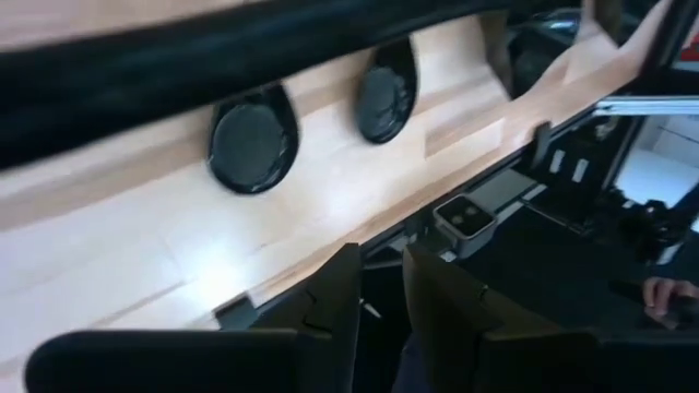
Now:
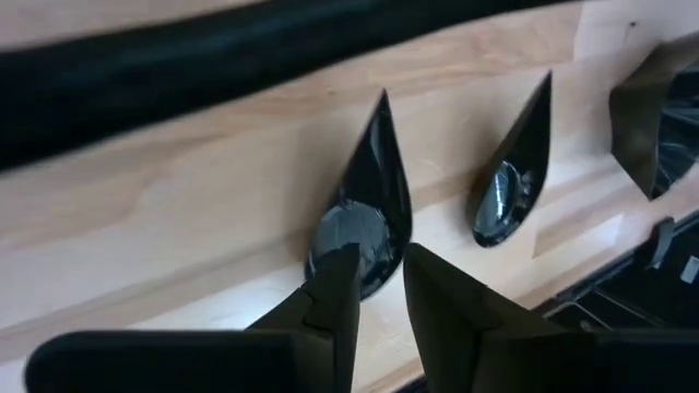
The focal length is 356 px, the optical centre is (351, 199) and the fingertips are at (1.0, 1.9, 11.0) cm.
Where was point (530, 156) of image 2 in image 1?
[399, 65]
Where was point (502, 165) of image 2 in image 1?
[375, 72]
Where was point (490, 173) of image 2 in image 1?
[367, 80]
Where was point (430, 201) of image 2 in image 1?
[316, 106]
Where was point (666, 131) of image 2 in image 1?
[530, 42]
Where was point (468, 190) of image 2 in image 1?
[351, 95]
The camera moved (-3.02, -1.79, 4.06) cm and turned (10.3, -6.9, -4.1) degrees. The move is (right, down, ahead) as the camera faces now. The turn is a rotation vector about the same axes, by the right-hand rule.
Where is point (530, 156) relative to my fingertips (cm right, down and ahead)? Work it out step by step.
Match in image 1: (399, 65)
Lens distortion: small
Corrected for the turn = (399, 65) rotated by (-10.3, 6.9, 4.1) degrees = (447, 137)
Shift in x = 447 - 530 = -83 px
Pixels from centre = 447 - 351 = 96 px
Depth = (focal length * move right - pixels from centre * move ahead) / shift = (356 * (-3.02) - 96 * 4.06) / (-83) = (-1075.12 - 389.76) / (-83) = -1464.88 / (-83) = 17.6 cm
Right of the camera = (x - centre x) * depth / focal length = (530 - 351) * 17.6 / 356 = 8.8 cm
Down from the camera = (y - centre y) * depth / focal length = (156 - 199) * 17.6 / 356 = -2.1 cm
Offset = (right, down, depth) - fingertips = (8.8, -2.1, 17.6) - (1.0, 1.9, 11.0) = (7.8, -4.0, 6.6) cm
Between the fingers? no
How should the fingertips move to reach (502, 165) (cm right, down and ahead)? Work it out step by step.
Match in image 1: (375, 72)
Lens distortion: small
Corrected for the turn = (375, 72) rotated by (-10.3, 6.9, 4.1) degrees = (423, 142)
Shift in x = 423 - 502 = -79 px
Pixels from centre = 423 - 351 = 72 px
Depth = (focal length * move right - pixels from centre * move ahead) / shift = (356 * (-3.02) - 72 * 4.06) / (-79) = (-1075.12 - 292.32) / (-79) = -1367.44 / (-79) = 17.3 cm
Right of the camera = (x - centre x) * depth / focal length = (502 - 351) * 17.3 / 356 = 7.3 cm
Down from the camera = (y - centre y) * depth / focal length = (165 - 199) * 17.3 / 356 = -1.7 cm
Offset = (right, down, depth) - fingertips = (7.3, -1.7, 17.3) - (1.0, 1.9, 11.0) = (6.3, -3.6, 6.3) cm
Between the fingers? no
